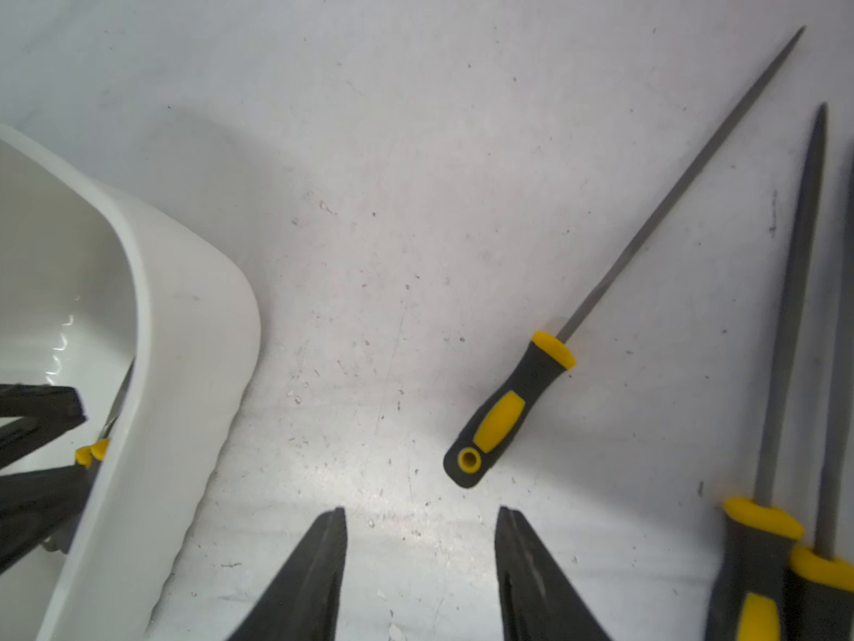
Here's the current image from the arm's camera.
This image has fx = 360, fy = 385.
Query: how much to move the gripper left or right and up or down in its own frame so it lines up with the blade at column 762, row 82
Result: right 11.2 cm / up 10.1 cm
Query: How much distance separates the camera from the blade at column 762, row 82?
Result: around 12.0 cm
